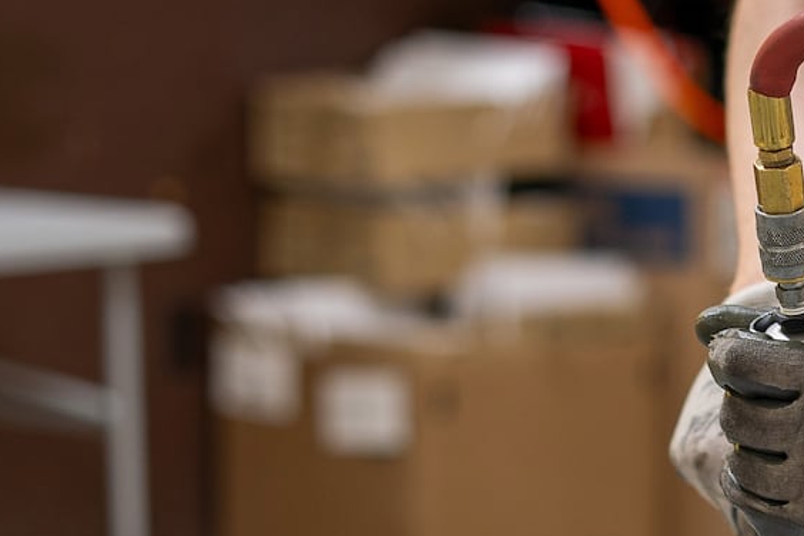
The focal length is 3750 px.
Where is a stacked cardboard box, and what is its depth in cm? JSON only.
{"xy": [436, 456], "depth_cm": 414.5}
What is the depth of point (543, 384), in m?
4.286
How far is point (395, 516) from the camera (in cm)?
416.0
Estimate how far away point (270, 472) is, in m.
4.329
